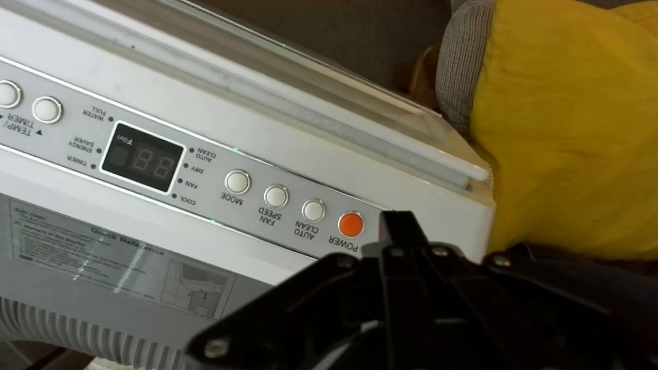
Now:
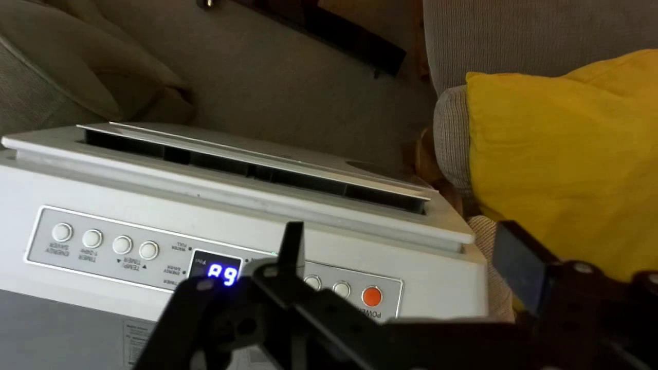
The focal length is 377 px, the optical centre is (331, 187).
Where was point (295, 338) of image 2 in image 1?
on the gripper
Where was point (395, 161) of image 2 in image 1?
[382, 83]
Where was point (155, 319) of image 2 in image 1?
[55, 209]
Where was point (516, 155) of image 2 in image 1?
[530, 94]
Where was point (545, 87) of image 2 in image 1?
[588, 16]
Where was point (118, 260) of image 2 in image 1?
[1, 116]
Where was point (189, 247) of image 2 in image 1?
[109, 117]
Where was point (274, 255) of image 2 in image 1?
[231, 150]
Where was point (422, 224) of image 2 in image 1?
[431, 146]
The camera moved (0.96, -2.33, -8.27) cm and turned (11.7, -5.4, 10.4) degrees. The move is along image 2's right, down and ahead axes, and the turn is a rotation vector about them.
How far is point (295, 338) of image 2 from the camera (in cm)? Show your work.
In image 1: it moves with the camera, so can't triangulate
Depth by eye: about 9.6 cm
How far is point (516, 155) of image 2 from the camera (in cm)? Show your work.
In image 1: (530, 94)
Lens distortion: small
With the camera's turn undone = (530, 94) rotated by (-11.7, 5.4, -10.4) degrees = (555, 132)
Parallax in x = 555 - 516 = 39 px
Pixels from centre = 555 - 331 = 224 px
Depth = (focal length * move right - pixels from centre * move ahead) / parallax = (377 * 0.96 - 224 * (-8.27)) / 39 = (361.92 - (-1852.48)) / 39 = 2214.4 / 39 = 56.8 cm
